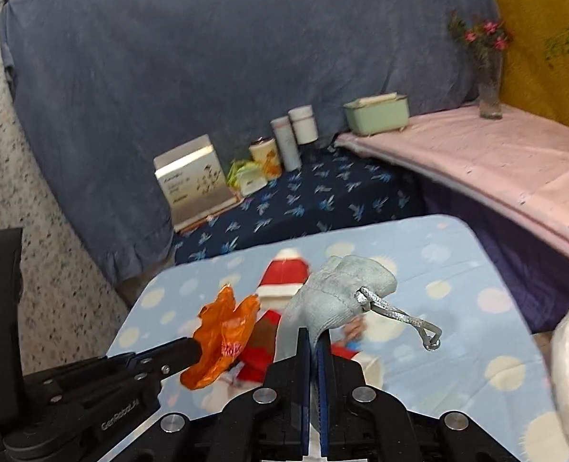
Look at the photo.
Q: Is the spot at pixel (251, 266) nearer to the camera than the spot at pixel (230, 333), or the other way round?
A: The spot at pixel (230, 333).
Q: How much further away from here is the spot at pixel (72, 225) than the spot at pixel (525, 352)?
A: 580 millimetres.
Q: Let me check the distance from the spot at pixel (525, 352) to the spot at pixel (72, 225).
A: 1142 millimetres.
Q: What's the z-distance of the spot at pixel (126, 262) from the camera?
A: 940 millimetres.
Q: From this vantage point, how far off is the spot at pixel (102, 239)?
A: 873 millimetres.
